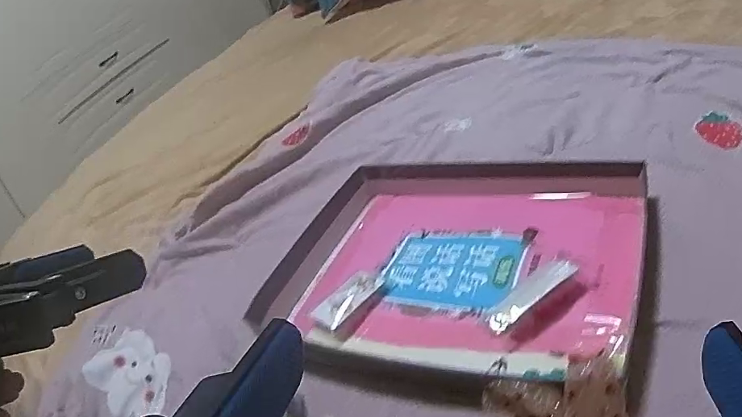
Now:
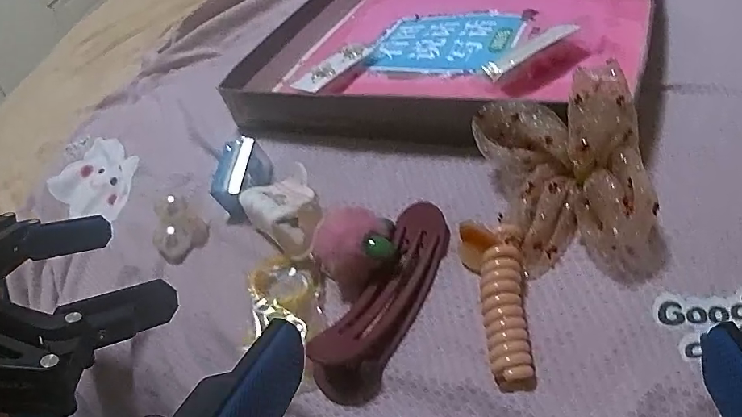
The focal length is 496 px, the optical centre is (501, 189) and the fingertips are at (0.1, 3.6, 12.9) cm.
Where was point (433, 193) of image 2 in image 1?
out of view
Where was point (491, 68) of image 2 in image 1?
[496, 314]
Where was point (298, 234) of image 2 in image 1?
out of view
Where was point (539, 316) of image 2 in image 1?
out of view
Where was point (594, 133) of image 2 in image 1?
out of view
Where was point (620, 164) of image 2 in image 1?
out of view
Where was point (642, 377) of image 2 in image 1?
out of view
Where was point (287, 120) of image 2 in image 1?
[313, 356]
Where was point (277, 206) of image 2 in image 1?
out of view
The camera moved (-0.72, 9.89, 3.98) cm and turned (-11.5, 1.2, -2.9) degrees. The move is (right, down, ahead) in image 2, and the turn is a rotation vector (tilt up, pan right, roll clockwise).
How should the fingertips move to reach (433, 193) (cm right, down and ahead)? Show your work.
Match in image 1: out of view, so can't triangulate
Estimated depth ≈ 27.3 cm
Right of the camera = (x − centre x) × depth / focal length = (433 − 501) × 27.3 / 496 = -3.7 cm
Down from the camera = (y − centre y) × depth / focal length = (193 − 189) × 27.3 / 496 = 0.2 cm
Offset = (right, down, depth) − fingertips = (-3.7, 0.2, 27.3) − (0.1, 3.6, 12.9) = (-3.8, -3.4, 14.4) cm
Is that point where the fingertips would close? no
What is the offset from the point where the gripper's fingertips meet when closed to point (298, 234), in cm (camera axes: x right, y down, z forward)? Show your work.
Match in image 1: out of view, so can't triangulate
Estimated depth ≈ 23.8 cm
Right of the camera ≈ -10.4 cm
Down from the camera ≈ 2.3 cm
Offset = (right, down, depth) − fingertips = (-10.4, 2.3, 23.8) − (0.1, 3.6, 12.9) = (-10.5, -1.3, 10.9) cm
Is that point where the fingertips would close? no
